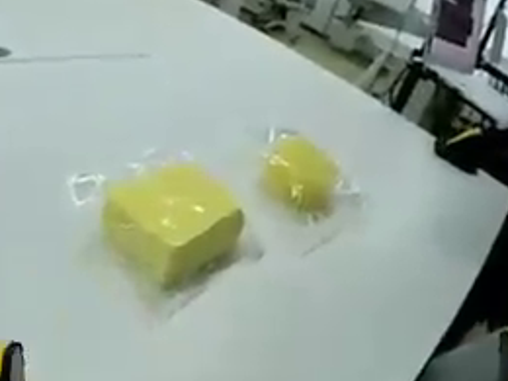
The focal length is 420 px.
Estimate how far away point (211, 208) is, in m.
0.30
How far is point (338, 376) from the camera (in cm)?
25.6
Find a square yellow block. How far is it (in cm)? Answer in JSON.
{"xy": [170, 219], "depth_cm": 27.7}
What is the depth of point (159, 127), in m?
0.46
